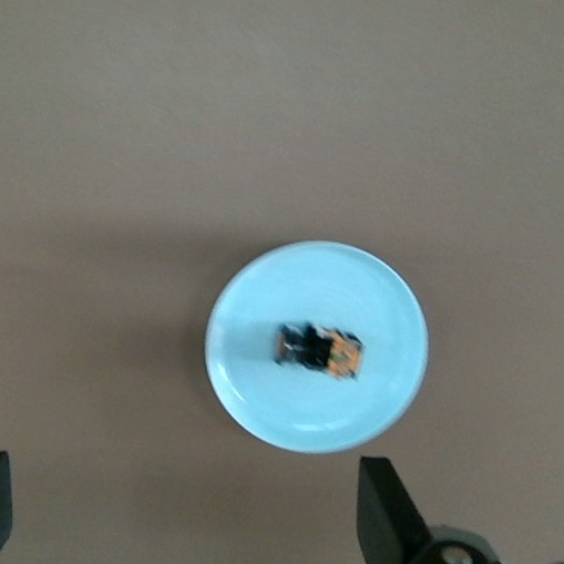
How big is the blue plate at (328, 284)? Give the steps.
Actual span ≈ 18.8 cm
Opposite edges: (206, 347), (426, 347)
Span in the image = 426 - 206 = 220 px
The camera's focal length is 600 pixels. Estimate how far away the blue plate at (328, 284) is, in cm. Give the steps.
Distance = focal length × actual span / span in the image = 600 × 18.8 / 220 = 51.3 cm
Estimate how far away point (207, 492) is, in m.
0.54
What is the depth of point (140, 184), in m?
0.50
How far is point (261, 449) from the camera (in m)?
0.54
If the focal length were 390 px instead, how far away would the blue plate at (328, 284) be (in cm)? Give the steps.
Distance = focal length × actual span / span in the image = 390 × 18.8 / 220 = 33.3 cm
